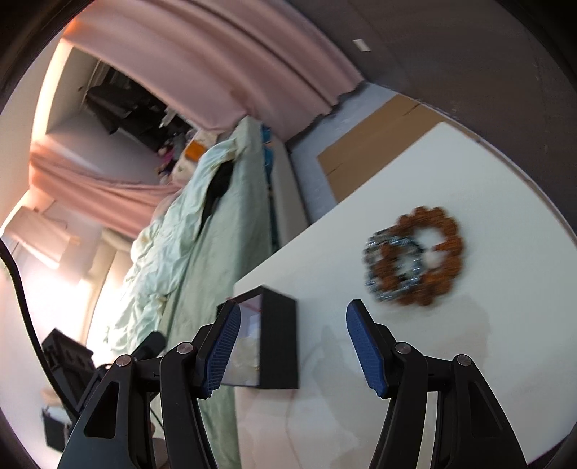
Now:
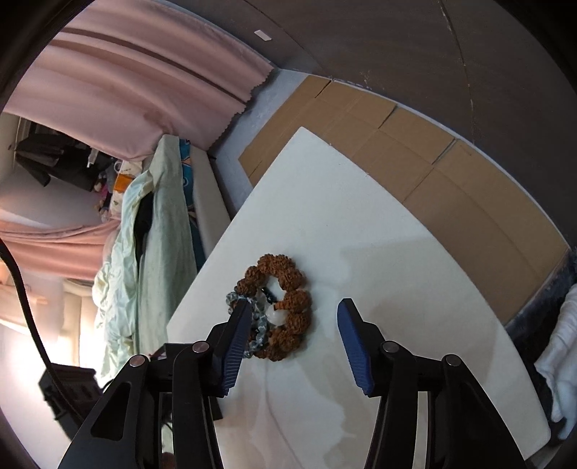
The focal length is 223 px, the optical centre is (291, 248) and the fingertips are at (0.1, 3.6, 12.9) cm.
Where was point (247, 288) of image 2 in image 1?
[398, 233]
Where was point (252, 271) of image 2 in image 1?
[405, 218]
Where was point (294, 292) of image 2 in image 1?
[456, 236]
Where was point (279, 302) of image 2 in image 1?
[437, 245]
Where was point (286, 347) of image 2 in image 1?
[440, 287]
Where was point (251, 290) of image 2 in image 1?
[402, 235]
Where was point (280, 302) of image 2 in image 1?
[440, 245]
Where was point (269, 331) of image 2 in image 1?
[422, 274]
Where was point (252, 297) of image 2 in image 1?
[408, 239]
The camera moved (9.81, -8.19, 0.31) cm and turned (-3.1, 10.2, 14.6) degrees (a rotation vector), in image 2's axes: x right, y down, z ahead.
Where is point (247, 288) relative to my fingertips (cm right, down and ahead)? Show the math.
Match in image 1: (398, 233)
Lens distortion: too large to triangulate
Depth by eye ≈ 19.4 cm
Right of the camera ≈ -4.0 cm
Down from the camera ≈ 3.6 cm
From the fingertips = (right, down, depth) − fingertips = (-4.0, 3.6, 19.4) − (0.1, 3.6, 12.9) = (-4.1, 0.0, 6.5) cm
Between the fingers? no
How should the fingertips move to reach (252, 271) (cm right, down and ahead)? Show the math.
Match in image 1: (405, 218)
Lens distortion: too large to triangulate
Depth by eye ≈ 19.8 cm
Right of the camera = (x − centre x) × depth / focal length = (252 − 291) × 19.8 / 223 = -3.5 cm
Down from the camera = (y − centre y) × depth / focal length = (271 − 248) × 19.8 / 223 = 2.0 cm
From the fingertips = (right, down, depth) − fingertips = (-3.5, 2.0, 19.8) − (0.1, 3.6, 12.9) = (-3.6, -1.6, 6.9) cm
Between the fingers? no
